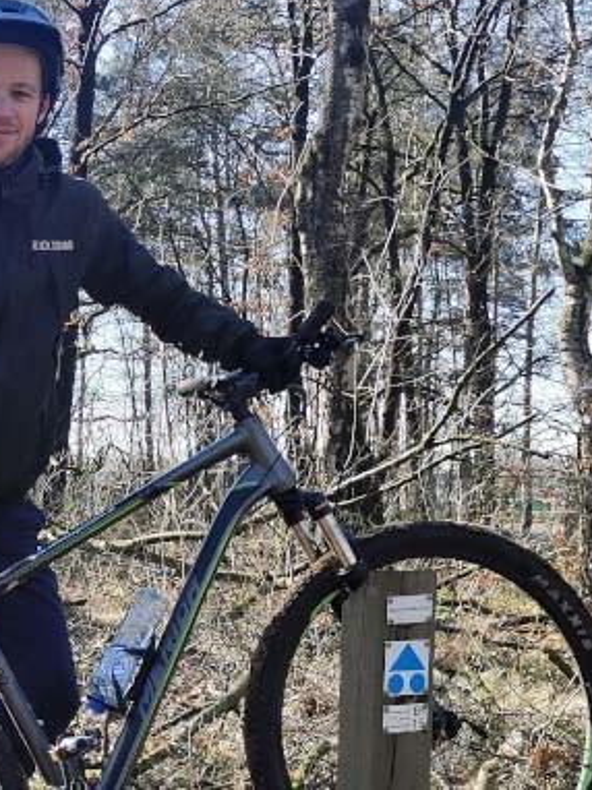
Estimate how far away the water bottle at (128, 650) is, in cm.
252.9
